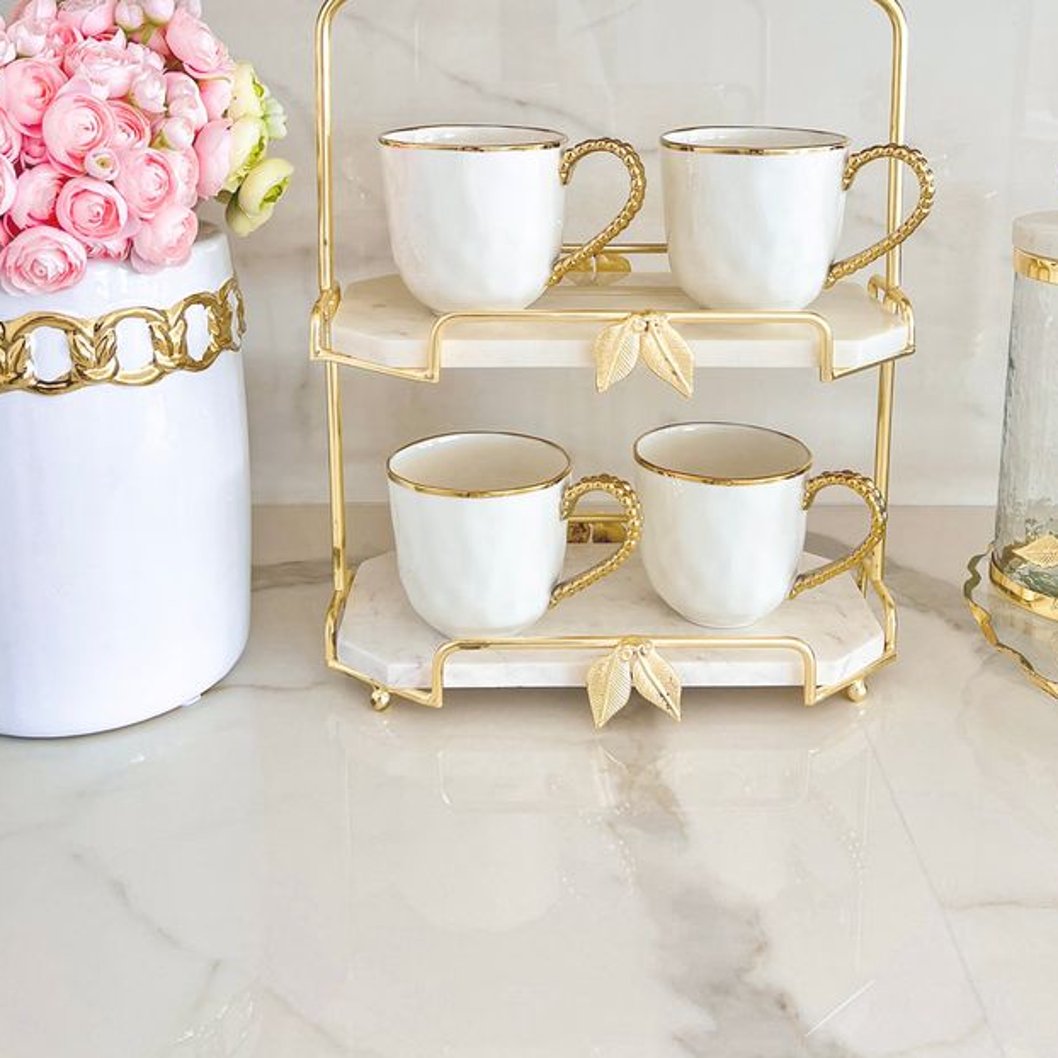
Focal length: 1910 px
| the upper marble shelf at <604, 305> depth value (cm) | 98.9 |
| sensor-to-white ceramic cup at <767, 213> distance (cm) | 93.7 |
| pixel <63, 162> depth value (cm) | 89.5 |
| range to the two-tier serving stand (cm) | 94.7 |
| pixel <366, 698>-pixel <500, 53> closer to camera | pixel <366, 698> |
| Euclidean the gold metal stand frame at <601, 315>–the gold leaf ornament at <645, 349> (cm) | 2.9 |
